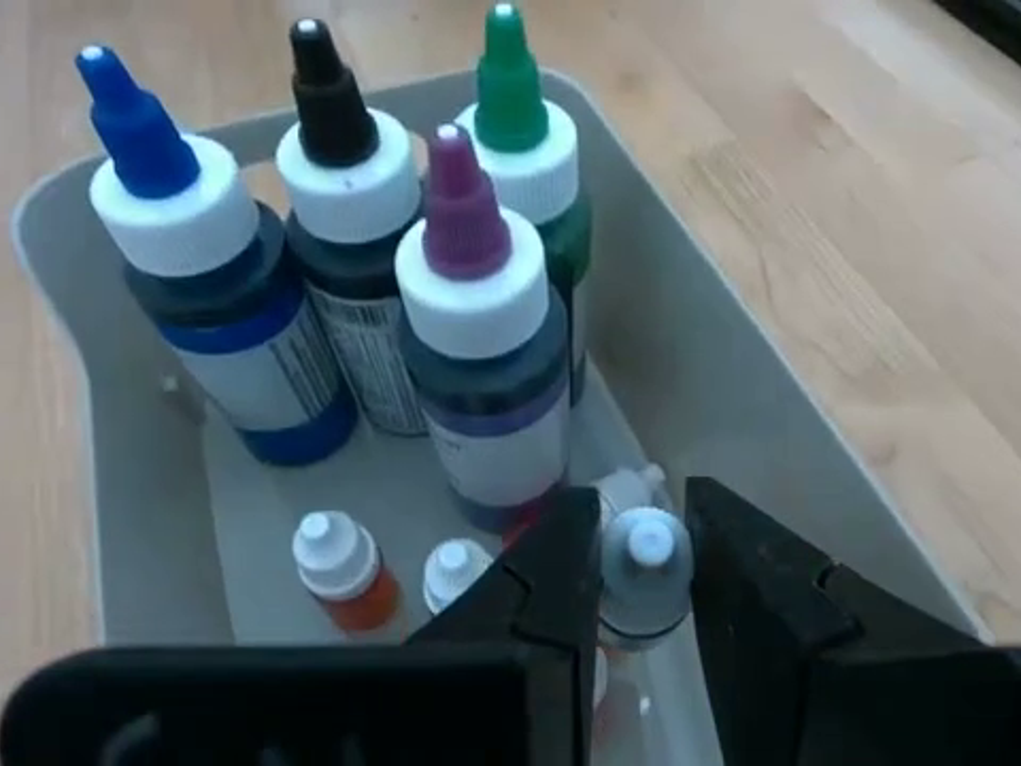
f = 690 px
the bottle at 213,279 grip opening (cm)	3
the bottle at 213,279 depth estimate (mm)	144
